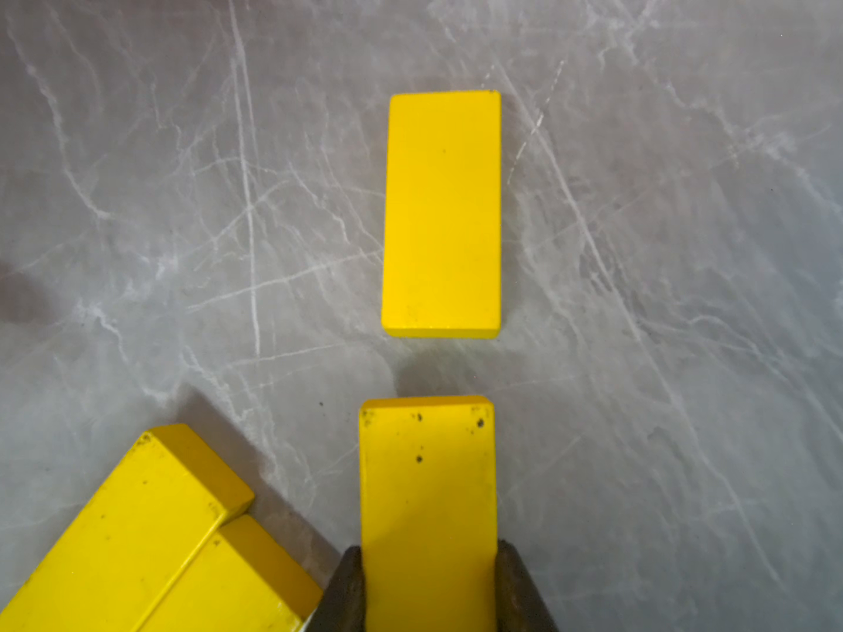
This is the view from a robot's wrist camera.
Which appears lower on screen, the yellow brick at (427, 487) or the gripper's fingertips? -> the gripper's fingertips
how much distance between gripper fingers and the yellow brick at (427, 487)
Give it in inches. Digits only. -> 0.8
